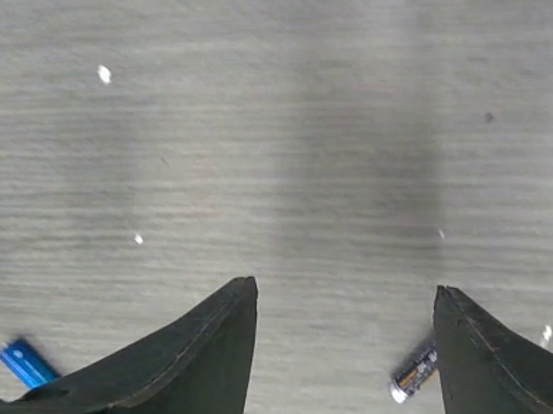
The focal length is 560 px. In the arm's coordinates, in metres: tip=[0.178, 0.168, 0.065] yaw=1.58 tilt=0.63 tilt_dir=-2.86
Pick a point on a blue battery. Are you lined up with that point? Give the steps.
Blue battery: pixel (31, 369)
Where the gripper would land if it went straight down: (375, 241)
Gap right in the picture: about -0.144 m
Gap up in the picture: about -0.064 m
Picture right, in the arm's axes = (cos(yaw), sin(yaw)) = (cos(1.58), sin(1.58)) = (-0.009, 1.000)
Picture up, in the arm's axes = (-sin(yaw), cos(yaw)) = (-1.000, -0.009)
Move = gap right * picture right + gap up * picture up = -0.144 * (-0.009, 1.000) + (-0.064) * (-1.000, -0.009) = (0.065, -0.143) m
Goal = tip + move = (0.178, 0.168) + (0.065, -0.143) = (0.243, 0.025) m
Length of the move = sqrt(0.065^2 + (-0.143)^2) = 0.157 m
Lined up (within 0.02 m)? 0.157 >= 0.02, so no
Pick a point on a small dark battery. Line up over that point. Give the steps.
Small dark battery: pixel (419, 365)
Where the gripper would land if it went straight down: (375, 241)
Gap right in the picture: about 0.019 m
Gap up in the picture: about -0.048 m
Picture right, in the arm's axes = (cos(yaw), sin(yaw)) = (cos(1.58), sin(1.58)) = (-0.009, 1.000)
Picture up, in the arm's axes = (-sin(yaw), cos(yaw)) = (-1.000, -0.009)
Move = gap right * picture right + gap up * picture up = 0.019 * (-0.009, 1.000) + (-0.048) * (-1.000, -0.009) = (0.048, 0.019) m
Goal = tip + move = (0.178, 0.168) + (0.048, 0.019) = (0.226, 0.187) m
Length of the move = sqrt(0.048^2 + 0.019^2) = 0.052 m
Already lined up (within 0.02 m)? 0.052 >= 0.02, so no
